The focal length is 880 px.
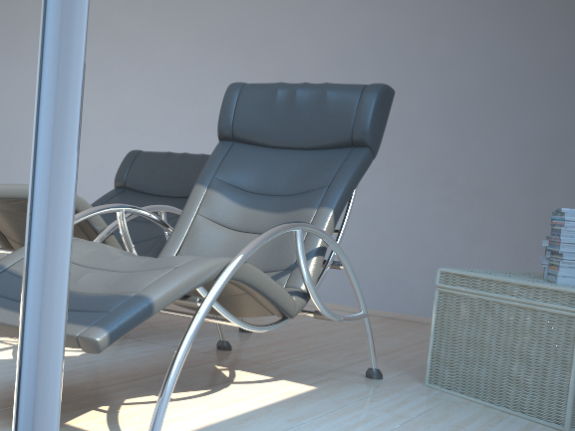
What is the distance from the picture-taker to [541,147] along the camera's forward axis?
18.8 feet

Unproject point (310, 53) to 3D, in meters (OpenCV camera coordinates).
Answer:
(0.16, -1.15, 6.42)

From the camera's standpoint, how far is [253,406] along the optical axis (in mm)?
3108

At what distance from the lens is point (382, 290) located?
242 inches

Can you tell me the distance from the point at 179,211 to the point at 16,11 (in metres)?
4.39

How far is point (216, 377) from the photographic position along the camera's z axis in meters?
3.54

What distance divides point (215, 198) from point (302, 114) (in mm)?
513

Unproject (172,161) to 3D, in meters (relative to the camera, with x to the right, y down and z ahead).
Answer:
(-0.62, -0.29, 4.80)

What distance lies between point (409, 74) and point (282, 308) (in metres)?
3.39

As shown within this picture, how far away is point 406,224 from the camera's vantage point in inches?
239

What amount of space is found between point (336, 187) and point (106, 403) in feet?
4.06

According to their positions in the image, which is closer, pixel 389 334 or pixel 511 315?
pixel 511 315

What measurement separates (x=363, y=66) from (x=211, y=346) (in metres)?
2.74

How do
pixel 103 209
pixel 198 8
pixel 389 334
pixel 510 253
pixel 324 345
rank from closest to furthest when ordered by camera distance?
pixel 103 209 → pixel 324 345 → pixel 389 334 → pixel 510 253 → pixel 198 8

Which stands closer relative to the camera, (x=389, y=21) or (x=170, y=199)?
(x=170, y=199)

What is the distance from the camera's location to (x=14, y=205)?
11.5 ft

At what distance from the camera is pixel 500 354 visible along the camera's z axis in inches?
138

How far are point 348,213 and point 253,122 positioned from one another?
0.62 meters

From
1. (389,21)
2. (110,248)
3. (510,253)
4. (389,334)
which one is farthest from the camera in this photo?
(389,21)

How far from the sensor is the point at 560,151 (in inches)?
223

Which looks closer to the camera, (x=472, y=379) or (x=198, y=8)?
(x=472, y=379)

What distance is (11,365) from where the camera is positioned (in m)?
3.36

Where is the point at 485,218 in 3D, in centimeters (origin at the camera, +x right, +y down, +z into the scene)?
(127, 2, 585)
